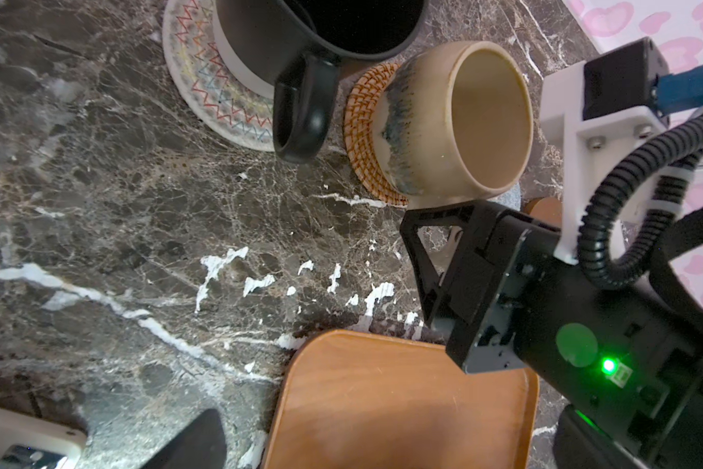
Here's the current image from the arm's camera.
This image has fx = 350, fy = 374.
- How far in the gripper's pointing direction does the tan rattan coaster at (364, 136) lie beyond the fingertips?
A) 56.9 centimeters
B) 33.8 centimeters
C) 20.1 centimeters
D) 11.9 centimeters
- C) 20.1 centimeters
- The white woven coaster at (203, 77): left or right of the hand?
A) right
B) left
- B) left
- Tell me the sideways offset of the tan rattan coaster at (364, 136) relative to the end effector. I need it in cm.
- 1.3 centimeters left
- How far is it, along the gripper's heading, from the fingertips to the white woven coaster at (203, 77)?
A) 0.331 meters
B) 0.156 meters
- B) 0.156 meters
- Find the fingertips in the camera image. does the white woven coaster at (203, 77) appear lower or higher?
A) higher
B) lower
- A) higher
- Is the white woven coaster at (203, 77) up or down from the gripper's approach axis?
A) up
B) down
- A) up
